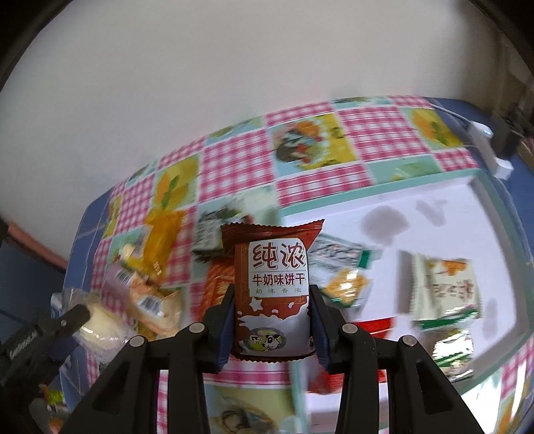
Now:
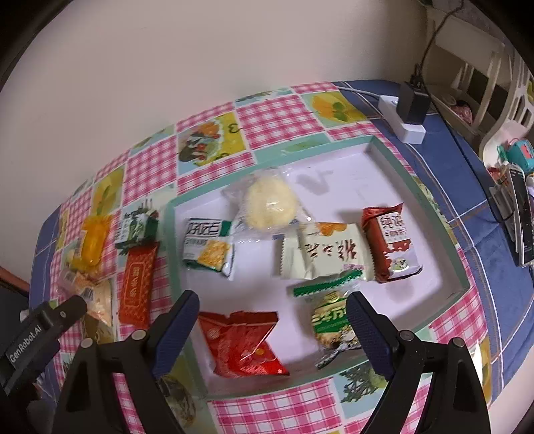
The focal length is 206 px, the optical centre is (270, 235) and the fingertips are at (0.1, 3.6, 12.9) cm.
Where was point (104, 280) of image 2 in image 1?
[173, 290]
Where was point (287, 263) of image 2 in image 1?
[419, 304]
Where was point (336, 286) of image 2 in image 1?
[456, 323]
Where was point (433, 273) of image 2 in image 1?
[511, 314]
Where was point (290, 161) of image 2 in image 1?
[412, 185]
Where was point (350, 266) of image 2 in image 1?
[468, 306]
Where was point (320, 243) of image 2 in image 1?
[447, 283]
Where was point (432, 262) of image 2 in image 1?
[513, 304]
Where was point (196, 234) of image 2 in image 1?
[325, 256]
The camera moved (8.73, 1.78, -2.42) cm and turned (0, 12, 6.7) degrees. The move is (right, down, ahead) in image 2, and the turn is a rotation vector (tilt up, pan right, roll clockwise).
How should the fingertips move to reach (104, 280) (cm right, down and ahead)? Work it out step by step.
Match in image 1: (173, 290)
Lens distortion: too large to triangulate
Depth ~ 21.8 cm
Right of the camera ~ -23.7 cm
Down from the camera ~ 6.5 cm
Offset = (right, down, depth) - fingertips = (-23.7, 6.5, 21.8) - (0.1, 3.6, 12.9) = (-23.8, 2.9, 8.9) cm
Between the fingers? no
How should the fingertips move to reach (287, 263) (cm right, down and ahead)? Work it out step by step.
Match in image 1: (419, 304)
Lens distortion: too large to triangulate
Depth ~ 19.0 cm
Right of the camera = (x - centre x) * depth / focal length = (287 - 270) * 19.0 / 206 = 1.6 cm
Down from the camera = (y - centre y) * depth / focal length = (263 - 235) * 19.0 / 206 = 2.6 cm
Offset = (right, down, depth) - fingertips = (1.6, 2.6, 19.0) - (0.1, 3.6, 12.9) = (1.5, -1.0, 6.1) cm
Between the fingers? no
